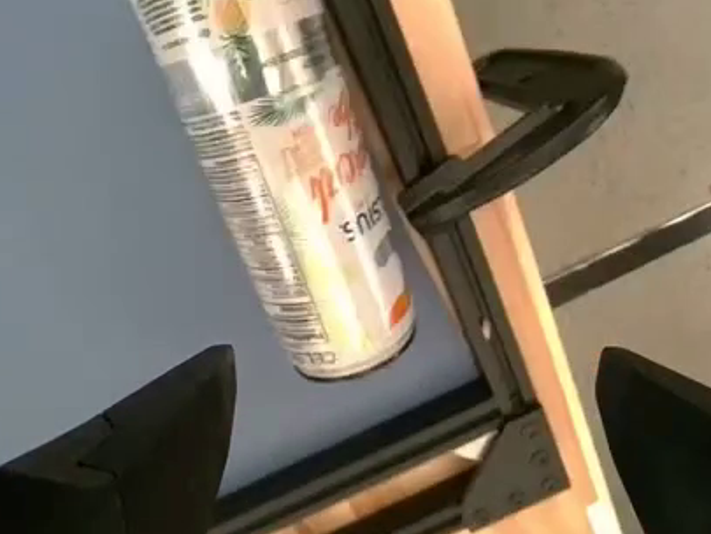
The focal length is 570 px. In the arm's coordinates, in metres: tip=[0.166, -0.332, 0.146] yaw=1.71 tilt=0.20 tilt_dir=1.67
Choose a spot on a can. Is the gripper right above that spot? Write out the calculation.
Can: at (229, 9)
Spot straight below the gripper: (355, 244)
Gap right in the picture ≈ -0.034 m
Gap up in the picture ≈ 0.068 m
Picture right, in the arm's axes = (cos(yaw), sin(yaw)) = (cos(1.71), sin(1.71)) = (-0.139, 0.990)
Picture up, in the arm's axes = (-sin(yaw), cos(yaw)) = (-0.990, -0.139)
Move = gap right × picture right + gap up × picture up = -0.034 × (-0.139, 0.990) + 0.068 × (-0.990, -0.139) = (-0.063, -0.043) m
Goal = tip + move = (0.166, -0.332) + (-0.063, -0.043) = (0.103, -0.375) m
Distance to move = √((-0.063)² + (-0.043)²) = 0.076 m
Lined up (within 0.02 m)? 0.076 ≥ 0.02, so no
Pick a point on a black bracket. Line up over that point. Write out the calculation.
Black bracket: at (557, 83)
Spot straight below the gripper: (355, 244)
Gap right in the picture ≈ 0.078 m
Gap up in the picture ≈ 0.048 m
Picture right, in the arm's axes = (cos(yaw), sin(yaw)) = (cos(1.71), sin(1.71)) = (-0.139, 0.990)
Picture up, in the arm's axes = (-sin(yaw), cos(yaw)) = (-0.990, -0.139)
Move = gap right × picture right + gap up × picture up = 0.078 × (-0.139, 0.990) + 0.048 × (-0.990, -0.139) = (-0.058, 0.071) m
Goal = tip + move = (0.166, -0.332) + (-0.058, 0.071) = (0.108, -0.261) m
Distance to move = √((-0.058)² + 0.071²) = 0.092 m
Lined up already (within 0.02 m)? 0.092 ≥ 0.02, so no
